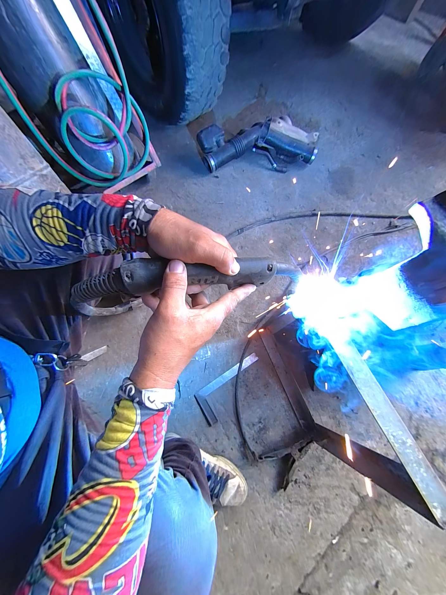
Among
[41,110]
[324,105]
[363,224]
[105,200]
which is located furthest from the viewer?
[324,105]

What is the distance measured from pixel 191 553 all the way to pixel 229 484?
0.450m

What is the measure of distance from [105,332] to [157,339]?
2.199 feet

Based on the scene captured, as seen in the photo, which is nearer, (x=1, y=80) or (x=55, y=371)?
(x=55, y=371)

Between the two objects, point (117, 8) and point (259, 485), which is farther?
point (117, 8)

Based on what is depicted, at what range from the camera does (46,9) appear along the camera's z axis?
522 mm

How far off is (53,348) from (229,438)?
55.9cm

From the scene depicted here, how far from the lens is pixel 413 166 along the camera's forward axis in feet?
3.462

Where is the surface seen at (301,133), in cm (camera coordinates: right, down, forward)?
(39.7, -83.4, 100.2)

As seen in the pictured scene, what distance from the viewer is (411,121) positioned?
118.8 centimetres

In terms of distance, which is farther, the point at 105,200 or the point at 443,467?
the point at 443,467

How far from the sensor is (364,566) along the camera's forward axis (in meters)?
0.556

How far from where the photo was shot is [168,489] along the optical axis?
0.233m

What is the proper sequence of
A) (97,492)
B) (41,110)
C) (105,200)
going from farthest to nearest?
(41,110), (105,200), (97,492)

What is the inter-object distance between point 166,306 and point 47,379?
32.1 centimetres

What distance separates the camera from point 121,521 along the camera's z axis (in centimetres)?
15.0

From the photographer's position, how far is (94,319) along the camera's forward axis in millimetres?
720

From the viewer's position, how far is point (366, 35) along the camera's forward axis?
5.080ft

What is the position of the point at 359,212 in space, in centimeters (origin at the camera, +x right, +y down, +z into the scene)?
(66.2, -41.1, 95.2)

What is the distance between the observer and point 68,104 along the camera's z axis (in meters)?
0.584

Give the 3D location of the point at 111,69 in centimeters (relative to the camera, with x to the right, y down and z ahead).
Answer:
(-35.7, -73.3, 63.2)

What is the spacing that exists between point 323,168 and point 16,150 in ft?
4.047

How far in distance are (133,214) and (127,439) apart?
0.674 ft
